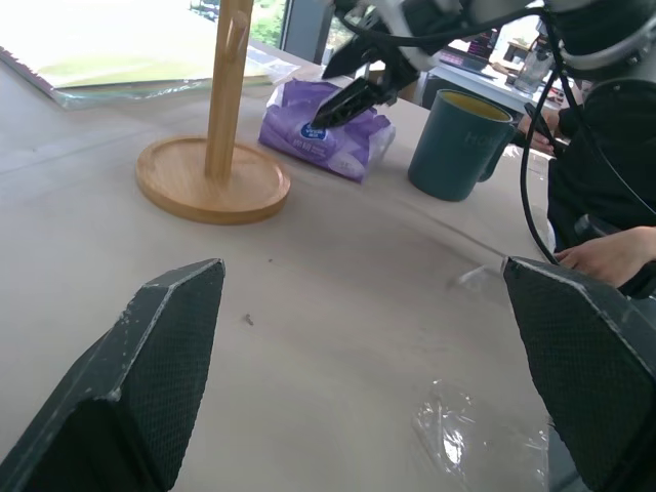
(1) which is deeper the mug at (458, 144) or the point at (388, 36)
Solution: mug at (458, 144)
(2) Pick the nearer of the point at (453, 354) and the tissue pack at (323, 134).
Solution: point at (453, 354)
(3) Find the distance between the point at (242, 25) and the camera. Report lengths in cm. Just the number.
Solution: 25
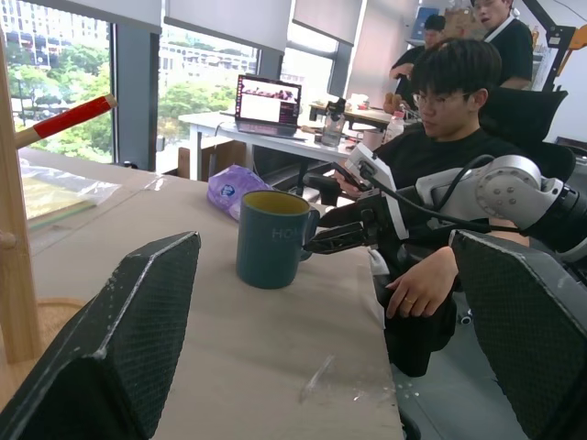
(4) which is deeper the seated person at (449, 156) or the red pen at (64, 120)
Solution: seated person
(5) Pick the nearer of the point at (20, 232) and the point at (96, 211).
Solution: point at (20, 232)
(6) Find the distance between the point at (135, 411) and the camera. Report lengths in cm. Just the number.
Solution: 6
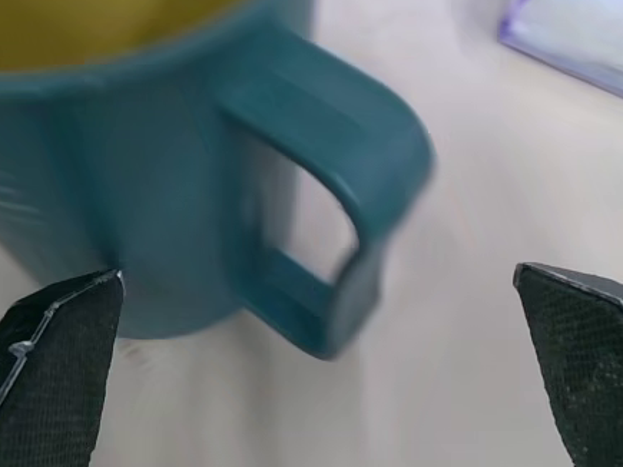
(7) which is deeper the point at (6, 393) or the point at (360, 414)
Solution: point at (360, 414)
(8) Pick the nearer of the point at (517, 128) and the point at (282, 320).
Solution: point at (282, 320)
(9) Find the distance between the point at (388, 353) and the camera. Report lengths in cm. Just the number.
Solution: 13
